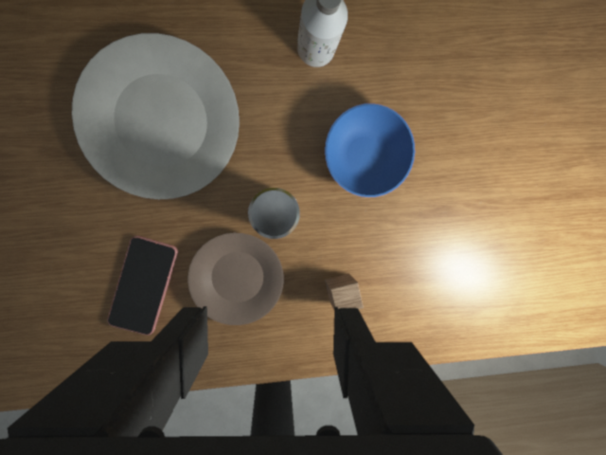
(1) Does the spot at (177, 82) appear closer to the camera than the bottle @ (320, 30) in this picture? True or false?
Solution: False.
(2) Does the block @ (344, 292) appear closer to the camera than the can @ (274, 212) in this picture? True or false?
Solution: False.
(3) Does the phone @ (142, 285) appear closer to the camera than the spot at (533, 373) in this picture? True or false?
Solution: True.
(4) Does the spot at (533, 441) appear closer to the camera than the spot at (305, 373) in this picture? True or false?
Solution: False.
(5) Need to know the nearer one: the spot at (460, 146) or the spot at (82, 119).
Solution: The spot at (82, 119).
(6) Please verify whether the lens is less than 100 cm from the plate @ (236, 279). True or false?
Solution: True.
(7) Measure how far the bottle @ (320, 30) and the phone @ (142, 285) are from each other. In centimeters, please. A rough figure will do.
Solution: 46 cm.
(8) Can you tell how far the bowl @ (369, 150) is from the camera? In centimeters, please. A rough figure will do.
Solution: 51 cm.
